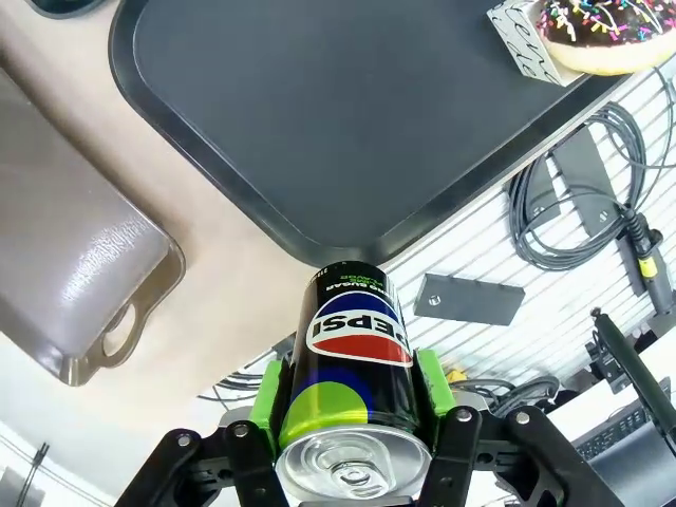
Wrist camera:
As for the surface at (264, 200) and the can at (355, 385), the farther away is the surface at (264, 200).
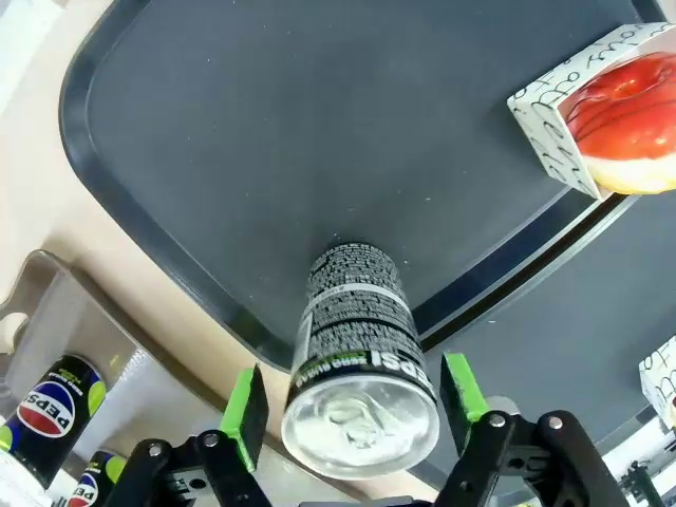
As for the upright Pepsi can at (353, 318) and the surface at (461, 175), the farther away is the surface at (461, 175).
